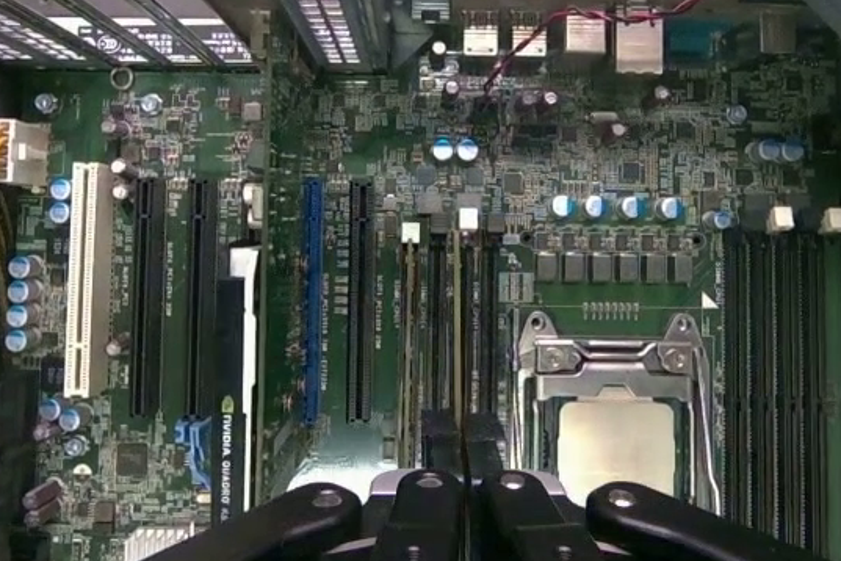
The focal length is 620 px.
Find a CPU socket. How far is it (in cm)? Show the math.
Position in the image: (609, 419)
Edges: (514, 410), (711, 412)
Size in pixels = √((711 - 514)² + (412 - 410)²) = 197 px
True size ≈ 7.6 cm
Depth = focal length × true size / size in pixels = 620 × 7.6 / 197 = 23.9 cm
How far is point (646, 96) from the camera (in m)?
0.240
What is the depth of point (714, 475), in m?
0.233
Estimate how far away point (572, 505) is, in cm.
11.3
